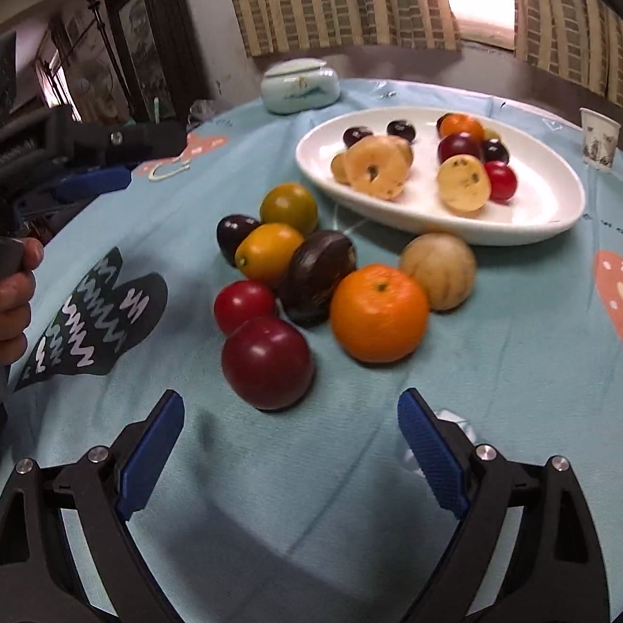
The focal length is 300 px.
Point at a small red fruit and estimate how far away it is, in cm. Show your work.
Position in the image: (244, 305)
Endpoints: (214, 316), (272, 291)
Size in pixels = √((272 - 214)² + (316 - 291)²) = 63 px
Real size ≈ 3.1 cm
Distance = focal length × real size / size in pixels = 300 × 3.1 / 63 = 14.8 cm
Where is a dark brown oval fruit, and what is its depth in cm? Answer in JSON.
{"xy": [318, 276], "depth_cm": 12.8}
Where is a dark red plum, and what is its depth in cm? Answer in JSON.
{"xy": [267, 363], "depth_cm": 10.8}
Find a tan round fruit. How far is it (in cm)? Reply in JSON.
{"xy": [438, 270], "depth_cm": 12.4}
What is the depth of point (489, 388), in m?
0.110
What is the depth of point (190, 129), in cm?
106.6
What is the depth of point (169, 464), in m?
0.118
